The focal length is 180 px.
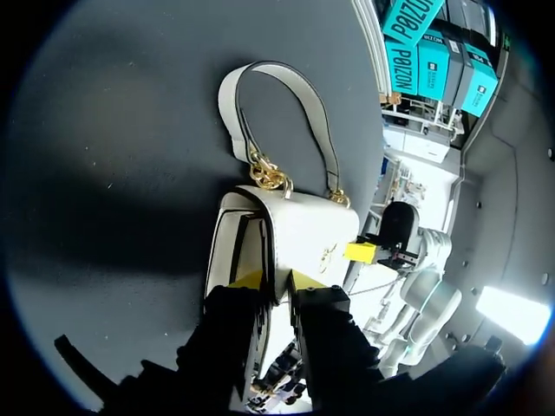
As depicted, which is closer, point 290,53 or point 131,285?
point 131,285

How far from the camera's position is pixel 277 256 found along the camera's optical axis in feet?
0.34

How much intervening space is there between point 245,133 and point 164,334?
15.3 centimetres

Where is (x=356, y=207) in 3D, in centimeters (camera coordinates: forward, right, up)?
(45.9, 21.3, -0.3)

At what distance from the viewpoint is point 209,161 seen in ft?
0.31

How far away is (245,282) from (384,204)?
198.30 inches

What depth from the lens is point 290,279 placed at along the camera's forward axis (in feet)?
0.36

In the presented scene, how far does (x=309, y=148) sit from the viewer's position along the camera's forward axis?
0.17 metres

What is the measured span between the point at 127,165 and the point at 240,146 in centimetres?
6.2

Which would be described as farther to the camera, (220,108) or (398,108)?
(398,108)

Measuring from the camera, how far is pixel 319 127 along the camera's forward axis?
0.534ft

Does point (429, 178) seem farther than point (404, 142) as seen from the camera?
Yes

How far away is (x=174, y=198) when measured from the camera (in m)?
0.09

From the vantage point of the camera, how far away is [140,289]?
0.254 ft

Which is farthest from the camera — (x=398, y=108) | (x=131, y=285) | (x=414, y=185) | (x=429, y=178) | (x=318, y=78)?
(x=414, y=185)

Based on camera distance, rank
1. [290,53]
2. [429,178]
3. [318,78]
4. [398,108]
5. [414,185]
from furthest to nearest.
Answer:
[414,185]
[429,178]
[398,108]
[318,78]
[290,53]

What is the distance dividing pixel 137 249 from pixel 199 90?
0.09 metres

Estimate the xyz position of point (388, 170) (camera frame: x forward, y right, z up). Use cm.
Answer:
(427.7, 304.8, 98.2)

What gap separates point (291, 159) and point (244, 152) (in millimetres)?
64

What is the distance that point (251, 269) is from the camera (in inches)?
4.21

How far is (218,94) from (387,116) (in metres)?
4.25

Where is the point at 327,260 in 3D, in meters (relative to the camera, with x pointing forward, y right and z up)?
(0.175, 0.051, -0.055)

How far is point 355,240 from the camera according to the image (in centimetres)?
25.3
